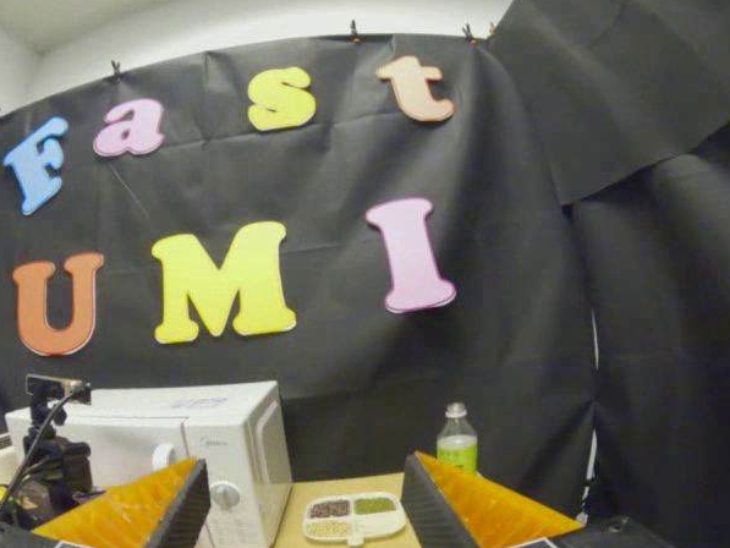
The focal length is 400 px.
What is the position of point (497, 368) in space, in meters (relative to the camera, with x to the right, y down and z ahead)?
(0.318, 0.242, 0.853)

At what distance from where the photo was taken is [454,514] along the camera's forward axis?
95mm

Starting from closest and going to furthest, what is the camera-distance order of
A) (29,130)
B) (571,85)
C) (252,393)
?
(252,393) → (571,85) → (29,130)

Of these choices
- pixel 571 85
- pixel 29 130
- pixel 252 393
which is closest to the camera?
pixel 252 393

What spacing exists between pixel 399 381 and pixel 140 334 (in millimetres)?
647

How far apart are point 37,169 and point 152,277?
0.631 meters

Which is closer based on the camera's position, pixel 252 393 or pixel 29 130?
pixel 252 393

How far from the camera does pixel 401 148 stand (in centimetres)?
96.7

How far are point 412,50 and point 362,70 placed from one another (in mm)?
202

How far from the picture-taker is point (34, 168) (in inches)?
34.04

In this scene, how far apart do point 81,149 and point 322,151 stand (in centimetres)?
75.4

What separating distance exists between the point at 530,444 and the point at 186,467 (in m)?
0.918

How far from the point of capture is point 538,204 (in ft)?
3.016

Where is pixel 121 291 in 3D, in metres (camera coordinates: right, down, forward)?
(-0.618, 0.042, 0.855)

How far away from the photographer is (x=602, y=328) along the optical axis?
787 millimetres

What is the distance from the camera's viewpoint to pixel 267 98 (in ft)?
3.257

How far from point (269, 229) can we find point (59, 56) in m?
2.203

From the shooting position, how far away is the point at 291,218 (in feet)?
3.089

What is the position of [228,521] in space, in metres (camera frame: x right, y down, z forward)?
(-0.166, 0.372, 0.391)

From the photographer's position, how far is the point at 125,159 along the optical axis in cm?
93.0

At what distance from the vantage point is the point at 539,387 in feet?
2.726

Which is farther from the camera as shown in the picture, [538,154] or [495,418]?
[538,154]
